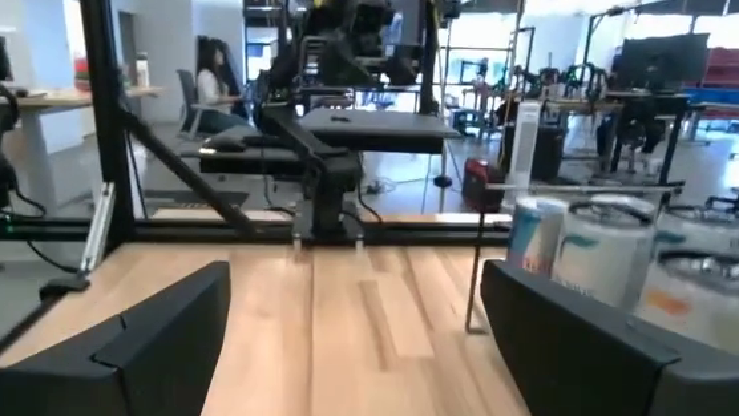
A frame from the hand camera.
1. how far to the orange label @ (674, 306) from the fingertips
213 millimetres
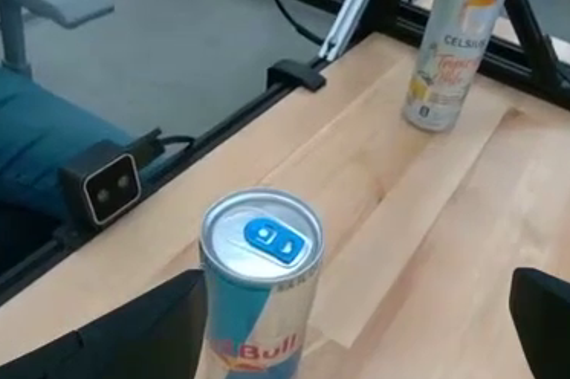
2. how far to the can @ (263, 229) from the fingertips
106 millimetres
